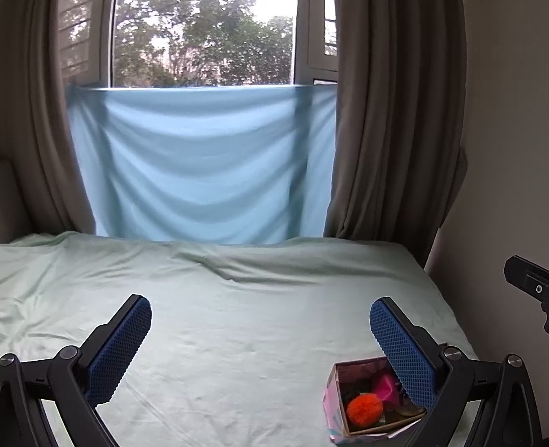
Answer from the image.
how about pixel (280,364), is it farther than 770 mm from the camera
no
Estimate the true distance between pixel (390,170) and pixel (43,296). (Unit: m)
~1.436 m
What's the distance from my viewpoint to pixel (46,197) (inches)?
~34.6 in
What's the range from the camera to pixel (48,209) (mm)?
~908 mm
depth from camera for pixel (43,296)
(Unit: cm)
~64.2 cm
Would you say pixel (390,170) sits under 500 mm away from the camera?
no
